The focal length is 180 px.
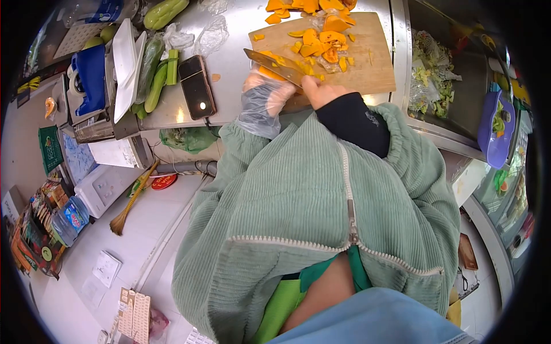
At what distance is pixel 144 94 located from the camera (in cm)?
33.0

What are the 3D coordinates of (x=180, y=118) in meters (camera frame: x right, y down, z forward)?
(-0.251, -0.154, 0.431)

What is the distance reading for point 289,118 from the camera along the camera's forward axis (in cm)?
35.2

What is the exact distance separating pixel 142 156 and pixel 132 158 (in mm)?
44

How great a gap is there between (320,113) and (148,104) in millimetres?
457

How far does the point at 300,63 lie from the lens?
1.021 feet

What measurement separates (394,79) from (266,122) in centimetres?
32.0

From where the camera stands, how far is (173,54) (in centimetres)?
31.6

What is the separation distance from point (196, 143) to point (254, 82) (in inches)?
44.84

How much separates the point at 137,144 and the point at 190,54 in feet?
1.167

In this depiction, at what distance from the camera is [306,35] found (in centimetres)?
27.1

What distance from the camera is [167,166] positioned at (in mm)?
1629

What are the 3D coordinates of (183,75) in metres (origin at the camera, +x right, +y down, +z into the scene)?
(-0.289, -0.328, 0.472)

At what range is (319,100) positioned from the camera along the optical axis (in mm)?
235

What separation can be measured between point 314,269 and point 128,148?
65.3 centimetres

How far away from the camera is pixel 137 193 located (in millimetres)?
1344

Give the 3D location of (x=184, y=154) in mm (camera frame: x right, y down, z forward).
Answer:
(-852, -193, 1596)

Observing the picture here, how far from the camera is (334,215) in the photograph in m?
0.160
